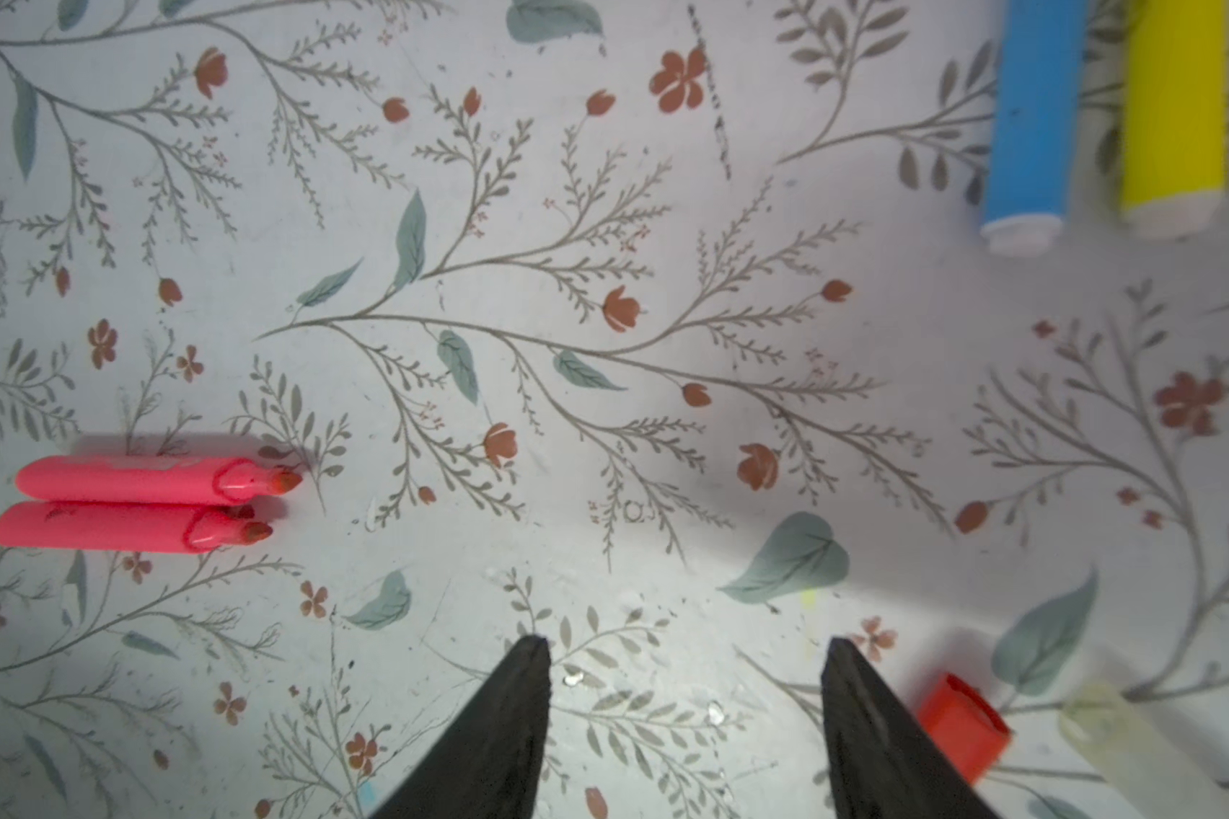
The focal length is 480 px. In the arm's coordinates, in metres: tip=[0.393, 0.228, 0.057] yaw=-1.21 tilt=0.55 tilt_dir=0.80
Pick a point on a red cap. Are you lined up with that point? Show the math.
Red cap: at (971, 733)
Where the gripper would land: (716, 590)
Offset right in the picture: about 0.061 m
Offset up in the picture: about -0.024 m
Picture right, in the arm's axes = (cos(yaw), sin(yaw)) = (cos(-1.21), sin(-1.21)) = (0.353, -0.936)
Picture up, in the arm's axes = (-sin(yaw), cos(yaw)) = (0.936, 0.353)
Move = offset right * picture right + offset up * picture up = 0.061 * (0.353, -0.936) + (-0.024) * (0.936, 0.353) = (-0.001, -0.066) m
Target = tip + move = (0.393, 0.228) + (-0.001, -0.066) = (0.392, 0.162) m
Length of the move = sqrt((-0.001)^2 + (-0.066)^2) = 0.066 m
Lined up (within 0.02 m)? 0.066 >= 0.02, so no
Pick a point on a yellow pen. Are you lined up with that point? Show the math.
Yellow pen: at (1178, 0)
Where the gripper would land: (716, 590)
Offset right in the picture: about 0.097 m
Offset up in the picture: about 0.124 m
Picture right, in the arm's axes = (cos(yaw), sin(yaw)) = (cos(-1.21), sin(-1.21)) = (0.353, -0.936)
Picture up, in the arm's axes = (-sin(yaw), cos(yaw)) = (0.936, 0.353)
Move = offset right * picture right + offset up * picture up = 0.097 * (0.353, -0.936) + 0.124 * (0.936, 0.353) = (0.150, -0.047) m
Target = tip + move = (0.393, 0.228) + (0.150, -0.047) = (0.543, 0.181) m
Length of the move = sqrt(0.150^2 + (-0.047)^2) = 0.157 m
Lined up (within 0.02 m)? 0.157 >= 0.02, so no
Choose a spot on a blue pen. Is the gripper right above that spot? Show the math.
Blue pen: at (1048, 0)
Where the gripper would land: (716, 590)
Offset right in the picture: about 0.075 m
Offset up in the picture: about 0.129 m
Picture right, in the arm's axes = (cos(yaw), sin(yaw)) = (cos(-1.21), sin(-1.21)) = (0.353, -0.936)
Picture up, in the arm's axes = (-sin(yaw), cos(yaw)) = (0.936, 0.353)
Move = offset right * picture right + offset up * picture up = 0.075 * (0.353, -0.936) + 0.129 * (0.936, 0.353) = (0.147, -0.025) m
Target = tip + move = (0.393, 0.228) + (0.147, -0.025) = (0.540, 0.203) m
Length of the move = sqrt(0.147^2 + (-0.025)^2) = 0.149 m
Lined up (within 0.02 m)? 0.149 >= 0.02, so no
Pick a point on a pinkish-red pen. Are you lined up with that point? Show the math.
Pinkish-red pen: at (164, 478)
Where the gripper would land: (716, 590)
Offset right in the picture: about -0.183 m
Offset up in the picture: about 0.024 m
Picture right, in the arm's axes = (cos(yaw), sin(yaw)) = (cos(-1.21), sin(-1.21)) = (0.353, -0.936)
Picture up, in the arm's axes = (-sin(yaw), cos(yaw)) = (0.936, 0.353)
Move = offset right * picture right + offset up * picture up = -0.183 * (0.353, -0.936) + 0.024 * (0.936, 0.353) = (-0.042, 0.180) m
Target = tip + move = (0.393, 0.228) + (-0.042, 0.180) = (0.351, 0.408) m
Length of the move = sqrt((-0.042)^2 + 0.180^2) = 0.185 m
Lined up (within 0.02 m)? 0.185 >= 0.02, so no
